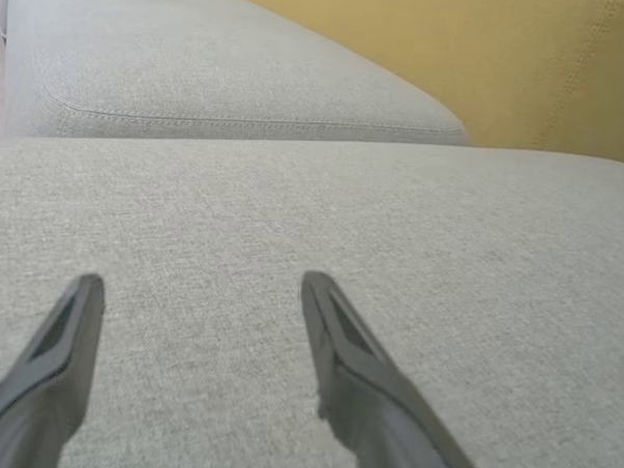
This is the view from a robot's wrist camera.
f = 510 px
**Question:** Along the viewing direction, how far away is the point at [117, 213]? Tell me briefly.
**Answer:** It's roughly 20.5 centimetres from the lens.

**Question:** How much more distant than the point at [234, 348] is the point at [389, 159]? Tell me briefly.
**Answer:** Around 21.6 centimetres, I think.

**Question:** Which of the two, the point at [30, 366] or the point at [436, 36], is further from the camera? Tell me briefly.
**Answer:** That's the point at [436, 36].

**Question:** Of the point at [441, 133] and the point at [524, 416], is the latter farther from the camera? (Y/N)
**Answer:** N

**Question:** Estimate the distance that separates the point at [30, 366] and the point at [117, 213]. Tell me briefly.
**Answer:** 14.3 centimetres

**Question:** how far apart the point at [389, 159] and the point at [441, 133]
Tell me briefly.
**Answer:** Approximately 32.4 centimetres.

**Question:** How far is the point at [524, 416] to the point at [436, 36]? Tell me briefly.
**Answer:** About 75.4 centimetres.

